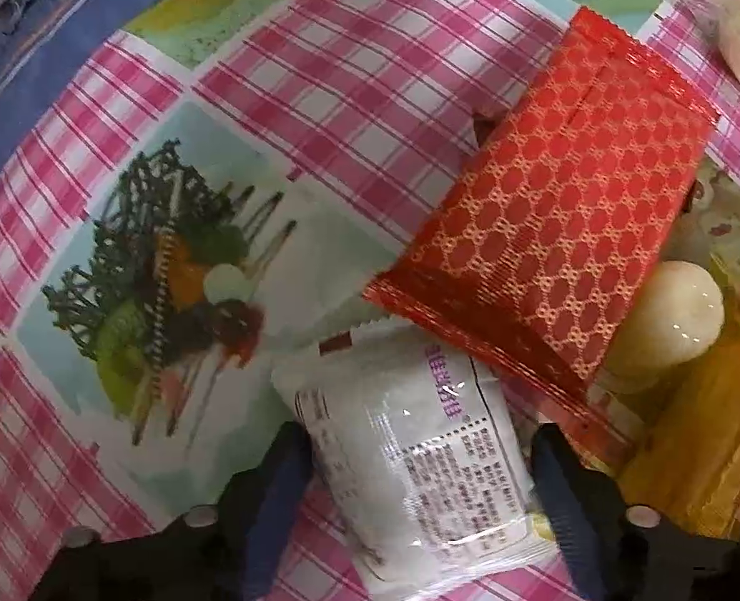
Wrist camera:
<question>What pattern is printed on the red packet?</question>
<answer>gold linked hexagon-like lattice</answer>
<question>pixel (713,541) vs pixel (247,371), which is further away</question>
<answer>pixel (247,371)</answer>
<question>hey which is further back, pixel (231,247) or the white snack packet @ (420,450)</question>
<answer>pixel (231,247)</answer>
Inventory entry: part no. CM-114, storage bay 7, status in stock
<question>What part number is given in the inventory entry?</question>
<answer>CM-114</answer>
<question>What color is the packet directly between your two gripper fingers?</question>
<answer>white</answer>
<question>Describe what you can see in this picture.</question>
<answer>Your dark gripper fingers are on either side of a white printed packet, with a red patterned packet, a pale rounded object and something yellowish nearby on a pink checked cloth printed with food pictures.</answer>
